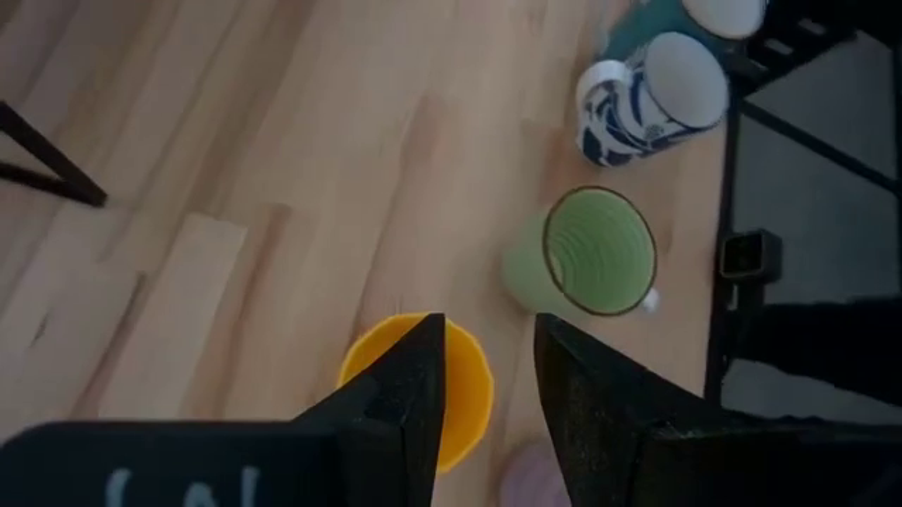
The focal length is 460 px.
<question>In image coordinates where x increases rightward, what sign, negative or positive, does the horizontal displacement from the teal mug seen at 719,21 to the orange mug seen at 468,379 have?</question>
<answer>Negative.</answer>
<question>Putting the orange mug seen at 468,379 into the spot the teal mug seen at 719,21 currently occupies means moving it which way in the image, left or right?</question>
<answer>Right.</answer>
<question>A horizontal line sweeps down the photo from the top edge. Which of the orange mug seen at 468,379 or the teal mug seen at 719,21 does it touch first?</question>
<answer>The teal mug.</answer>
